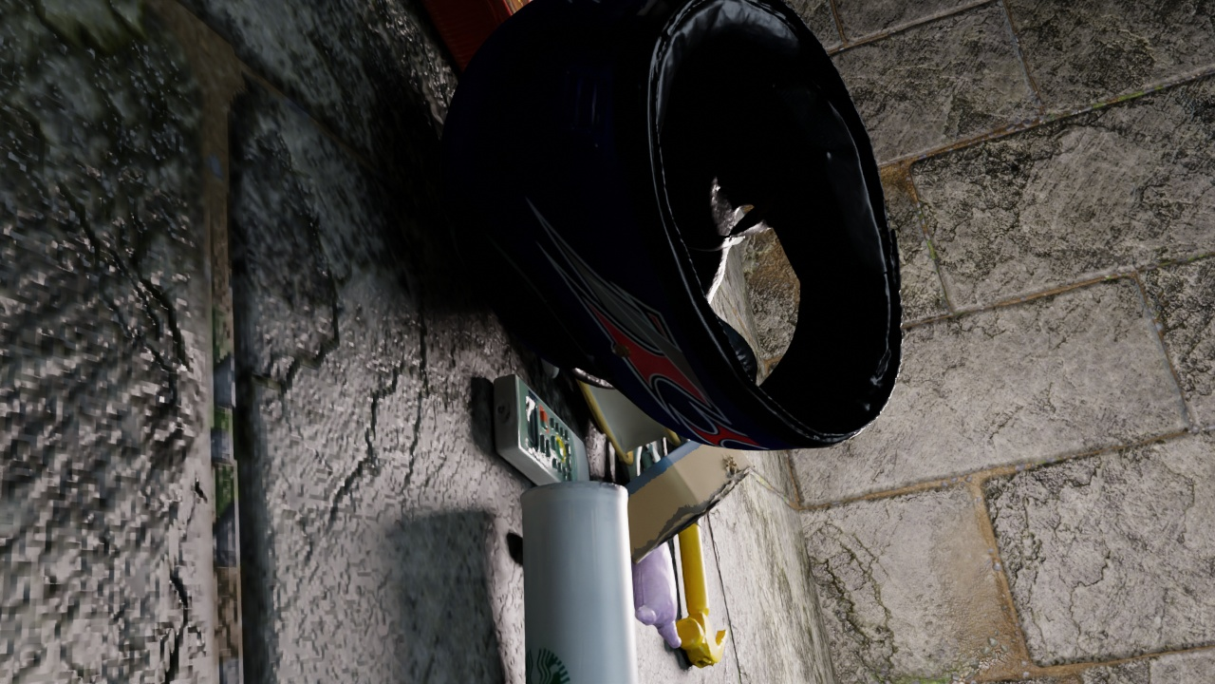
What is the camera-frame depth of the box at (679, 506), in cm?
75.5
